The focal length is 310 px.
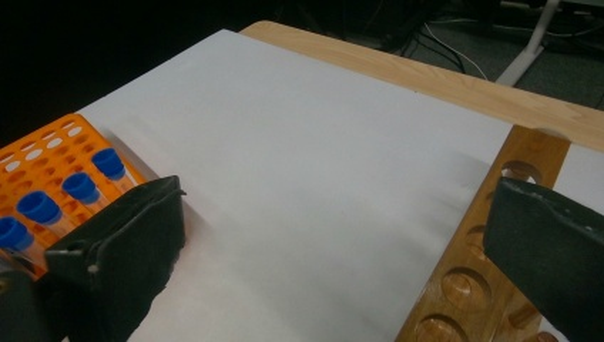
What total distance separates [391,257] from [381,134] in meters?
0.150

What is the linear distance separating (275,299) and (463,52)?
170.7 centimetres

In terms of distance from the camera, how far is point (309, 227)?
11.32 inches

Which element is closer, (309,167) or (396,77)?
(309,167)

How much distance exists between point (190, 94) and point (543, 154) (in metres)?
0.430

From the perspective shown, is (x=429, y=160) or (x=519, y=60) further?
(x=519, y=60)

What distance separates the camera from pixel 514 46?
59.98 inches

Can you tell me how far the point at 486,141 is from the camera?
326mm

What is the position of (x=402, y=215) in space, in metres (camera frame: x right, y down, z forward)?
(0.092, 0.041, 0.283)

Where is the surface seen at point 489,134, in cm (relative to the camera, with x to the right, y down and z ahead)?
(20.3, -3.9, 33.3)

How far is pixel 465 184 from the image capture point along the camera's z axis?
0.296 metres

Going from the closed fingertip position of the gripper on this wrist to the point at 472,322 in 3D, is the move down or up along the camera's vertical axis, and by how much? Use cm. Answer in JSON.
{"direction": "down", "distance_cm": 6.5}

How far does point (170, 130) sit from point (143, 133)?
38mm

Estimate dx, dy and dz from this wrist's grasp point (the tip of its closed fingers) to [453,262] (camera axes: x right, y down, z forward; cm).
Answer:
(7.2, 4.2, 5.1)

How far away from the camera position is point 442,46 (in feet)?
5.290

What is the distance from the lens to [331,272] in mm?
257

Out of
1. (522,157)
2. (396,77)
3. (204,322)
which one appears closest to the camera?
(522,157)

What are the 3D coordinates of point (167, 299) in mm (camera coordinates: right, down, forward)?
(-113, 109, 259)

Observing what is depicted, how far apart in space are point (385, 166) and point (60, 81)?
79.3cm

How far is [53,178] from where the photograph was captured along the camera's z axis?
0.307 m

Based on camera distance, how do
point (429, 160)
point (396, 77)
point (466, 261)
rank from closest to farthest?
point (466, 261) → point (429, 160) → point (396, 77)

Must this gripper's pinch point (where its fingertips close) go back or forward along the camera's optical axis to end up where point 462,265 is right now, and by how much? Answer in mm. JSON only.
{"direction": "forward", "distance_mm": 49}

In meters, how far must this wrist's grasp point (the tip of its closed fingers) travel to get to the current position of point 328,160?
0.229

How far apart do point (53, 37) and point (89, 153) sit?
581 millimetres

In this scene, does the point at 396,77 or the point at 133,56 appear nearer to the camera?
the point at 396,77

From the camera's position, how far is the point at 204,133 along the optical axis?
399 millimetres

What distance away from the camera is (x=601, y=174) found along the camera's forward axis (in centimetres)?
28.3
